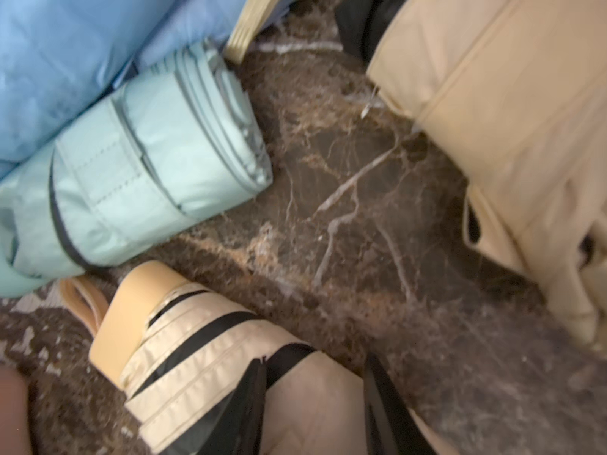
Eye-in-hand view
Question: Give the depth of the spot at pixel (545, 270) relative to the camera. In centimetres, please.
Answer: about 8.1 cm

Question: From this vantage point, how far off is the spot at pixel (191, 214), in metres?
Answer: about 0.111 m

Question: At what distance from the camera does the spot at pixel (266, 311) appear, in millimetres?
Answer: about 130 mm

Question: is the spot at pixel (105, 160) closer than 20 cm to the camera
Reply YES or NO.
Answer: YES

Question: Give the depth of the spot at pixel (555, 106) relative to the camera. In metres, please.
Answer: about 0.068 m

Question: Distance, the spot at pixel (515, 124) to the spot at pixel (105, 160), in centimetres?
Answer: about 14.3 cm

